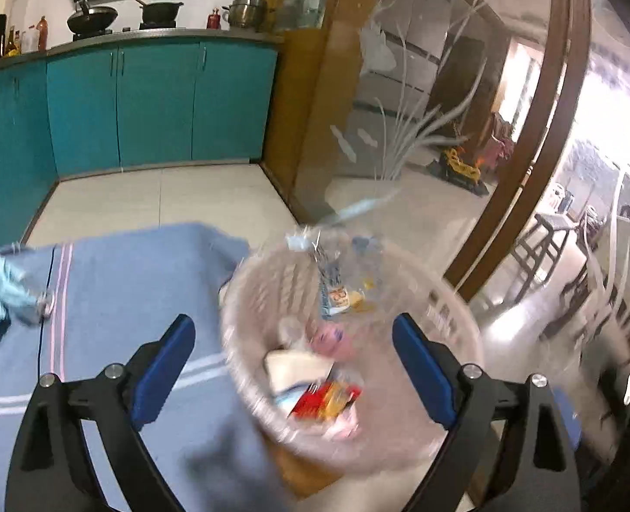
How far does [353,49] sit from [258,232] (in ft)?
2.63

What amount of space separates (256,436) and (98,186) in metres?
1.47

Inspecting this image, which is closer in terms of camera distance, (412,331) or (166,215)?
(412,331)

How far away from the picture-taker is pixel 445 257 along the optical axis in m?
0.57

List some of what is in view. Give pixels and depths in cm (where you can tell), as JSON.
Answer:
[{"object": "red snack wrapper", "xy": [325, 399], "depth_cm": 30.8}, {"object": "blue striped cloth", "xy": [130, 295], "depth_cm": 24.6}, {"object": "light blue wrapper", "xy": [4, 295]}, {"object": "clear printed bag", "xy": [343, 286]}, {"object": "wood-framed glass partition", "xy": [412, 95]}, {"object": "white cup", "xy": [291, 369], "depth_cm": 33.9}]

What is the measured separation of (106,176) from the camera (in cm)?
110.3

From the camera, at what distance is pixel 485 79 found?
37.6 centimetres

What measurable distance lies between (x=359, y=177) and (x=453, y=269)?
42.2 centimetres

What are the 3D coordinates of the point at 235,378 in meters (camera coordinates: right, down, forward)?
(-0.056, 0.091, 0.176)

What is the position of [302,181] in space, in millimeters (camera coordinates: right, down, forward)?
(-53, -328, 1150)

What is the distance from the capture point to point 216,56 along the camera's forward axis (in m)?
0.98

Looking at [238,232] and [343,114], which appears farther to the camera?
[238,232]

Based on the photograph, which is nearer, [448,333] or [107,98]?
[448,333]

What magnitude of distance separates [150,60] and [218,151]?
670mm

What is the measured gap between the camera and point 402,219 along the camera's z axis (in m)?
0.68

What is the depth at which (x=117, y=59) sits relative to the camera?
72.9cm

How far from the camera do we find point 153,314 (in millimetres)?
240

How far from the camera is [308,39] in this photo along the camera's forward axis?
0.90 m
